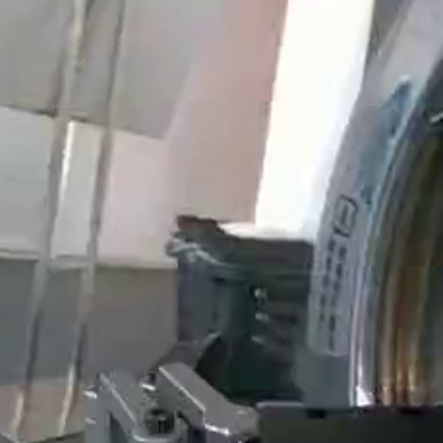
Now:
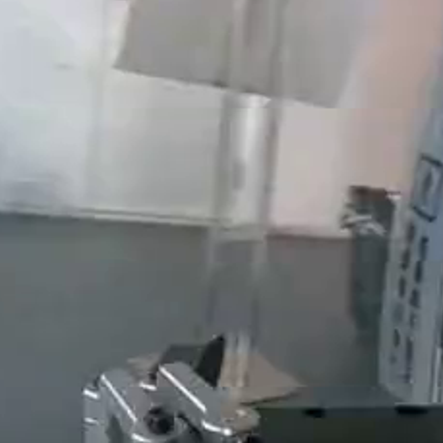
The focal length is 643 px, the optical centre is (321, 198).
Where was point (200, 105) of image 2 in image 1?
[4, 127]
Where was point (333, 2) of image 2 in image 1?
[166, 39]
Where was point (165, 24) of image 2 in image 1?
out of view
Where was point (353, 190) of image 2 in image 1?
[181, 219]
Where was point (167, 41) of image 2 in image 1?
out of view
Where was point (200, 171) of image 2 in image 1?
[10, 199]
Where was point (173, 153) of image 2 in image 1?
out of view
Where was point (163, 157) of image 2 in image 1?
out of view
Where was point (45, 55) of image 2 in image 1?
out of view
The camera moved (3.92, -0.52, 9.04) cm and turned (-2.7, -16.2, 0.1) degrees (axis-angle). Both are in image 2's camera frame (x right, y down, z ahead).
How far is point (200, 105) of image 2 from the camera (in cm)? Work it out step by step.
In image 1: (4, 127)
Lens distortion: small
With the camera's turn undone = (4, 127) rotated by (2.7, 16.2, -0.1) degrees = (206, 104)
Disparity in x = 206 - 200 = 6 px, too small to triangulate
Depth by eye: about 345.0 cm
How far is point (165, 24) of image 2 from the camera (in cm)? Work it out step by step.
In image 1: out of view, so can't triangulate
Depth by eye: about 130.3 cm
